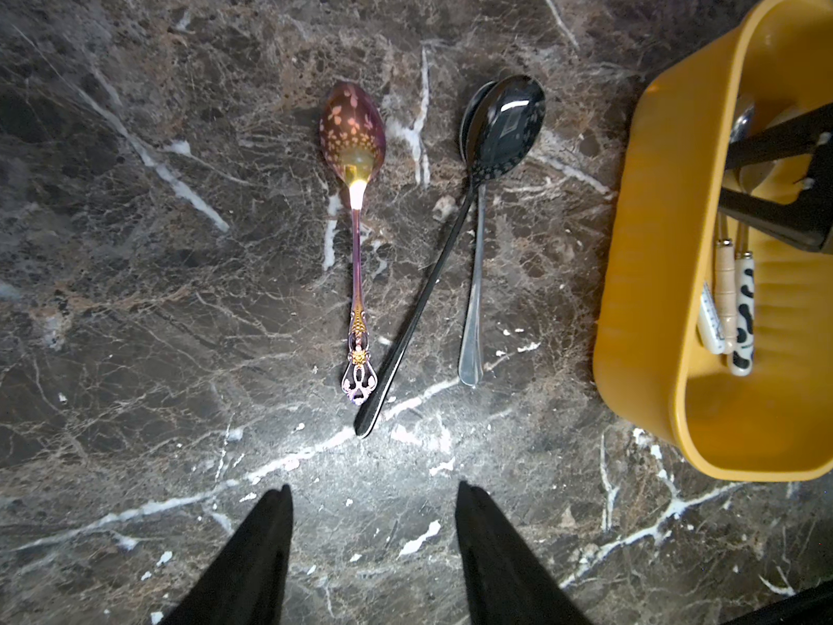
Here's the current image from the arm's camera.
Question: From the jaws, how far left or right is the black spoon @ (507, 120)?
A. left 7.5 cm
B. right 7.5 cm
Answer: B

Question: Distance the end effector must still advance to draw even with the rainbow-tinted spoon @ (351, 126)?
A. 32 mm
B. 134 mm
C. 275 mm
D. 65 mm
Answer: B

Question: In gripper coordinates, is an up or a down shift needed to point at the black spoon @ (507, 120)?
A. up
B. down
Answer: A

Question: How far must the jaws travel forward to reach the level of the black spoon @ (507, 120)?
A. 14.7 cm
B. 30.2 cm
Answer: A

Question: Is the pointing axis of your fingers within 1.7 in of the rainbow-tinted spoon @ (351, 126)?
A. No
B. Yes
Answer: A

